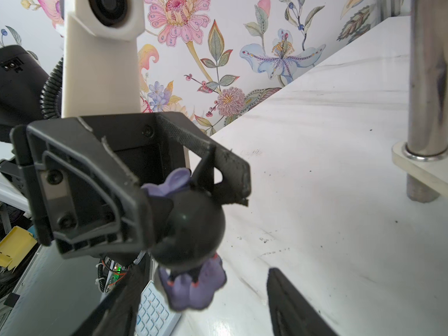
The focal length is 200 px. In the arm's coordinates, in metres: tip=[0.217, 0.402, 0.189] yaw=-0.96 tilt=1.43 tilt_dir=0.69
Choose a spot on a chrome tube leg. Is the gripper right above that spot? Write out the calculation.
Chrome tube leg: at (434, 60)
Spot straight below the gripper: (199, 278)
Error right in the image ≈ 0.176 m
Error up in the image ≈ 0.099 m
Image right, in the arm's axes = (cos(yaw), sin(yaw)) = (cos(-0.96), sin(-0.96)) = (0.574, -0.819)
Image up, in the arm's axes = (-sin(yaw), cos(yaw)) = (0.819, 0.574)
Move = error right × image right + error up × image up = 0.176 × (0.574, -0.819) + 0.099 × (0.819, 0.574) = (0.182, -0.087) m
Goal = tip + move = (0.217, 0.402) + (0.182, -0.087) = (0.399, 0.315) m
Distance to move = √(0.182² + (-0.087)²) = 0.202 m
Lined up (within 0.02 m)? 0.202 ≥ 0.02, so no
